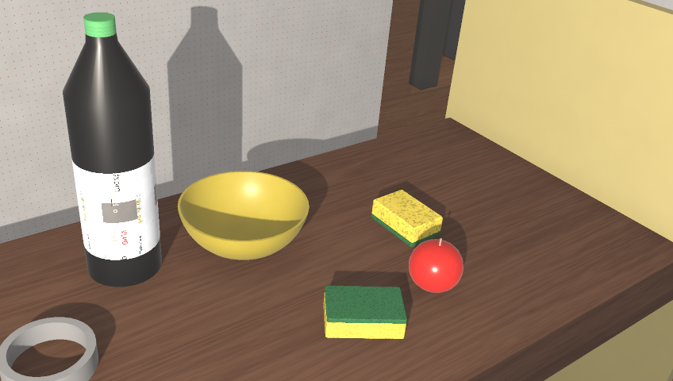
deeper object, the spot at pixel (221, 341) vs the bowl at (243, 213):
the bowl at (243, 213)
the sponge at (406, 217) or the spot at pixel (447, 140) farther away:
the spot at pixel (447, 140)
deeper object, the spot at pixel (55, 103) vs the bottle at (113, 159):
the spot at pixel (55, 103)
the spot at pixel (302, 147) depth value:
55 inches
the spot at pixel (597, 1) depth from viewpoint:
39 inches
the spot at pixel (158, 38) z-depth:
44 inches
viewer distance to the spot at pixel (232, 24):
46 inches
